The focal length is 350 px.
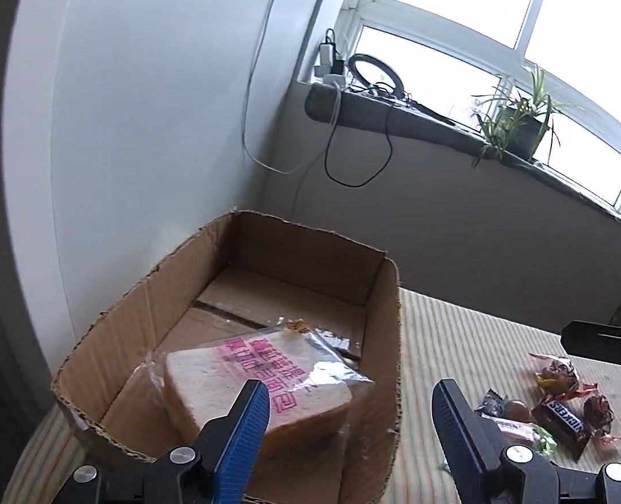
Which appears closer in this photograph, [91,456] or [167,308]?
[91,456]

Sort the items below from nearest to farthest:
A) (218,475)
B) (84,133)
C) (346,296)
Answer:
1. (218,475)
2. (84,133)
3. (346,296)

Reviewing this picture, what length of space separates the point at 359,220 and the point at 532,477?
74.1cm

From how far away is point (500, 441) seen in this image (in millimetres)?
71

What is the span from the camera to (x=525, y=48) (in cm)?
112.9

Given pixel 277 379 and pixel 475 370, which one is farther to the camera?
pixel 475 370

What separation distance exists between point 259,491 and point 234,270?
229 mm

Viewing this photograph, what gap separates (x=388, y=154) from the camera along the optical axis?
0.717 meters

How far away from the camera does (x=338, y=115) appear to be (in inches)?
27.30

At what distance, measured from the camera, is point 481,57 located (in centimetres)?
119.3

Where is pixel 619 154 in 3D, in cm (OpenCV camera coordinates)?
(153.0, -57.3, 122.0)

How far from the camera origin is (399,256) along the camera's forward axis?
0.801 m

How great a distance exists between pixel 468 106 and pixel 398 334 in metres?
1.427

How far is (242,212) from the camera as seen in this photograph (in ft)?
1.135

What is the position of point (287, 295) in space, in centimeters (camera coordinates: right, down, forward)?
(-2.2, 4.2, 34.1)

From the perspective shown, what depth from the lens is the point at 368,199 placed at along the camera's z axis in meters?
0.761

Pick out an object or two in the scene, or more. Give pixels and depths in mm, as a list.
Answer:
- potted plant (521, 125): 658 mm
- bagged bread slice (213, 384): 184 mm
- cardboard box (387, 373): 210 mm

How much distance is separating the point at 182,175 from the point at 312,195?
446 millimetres
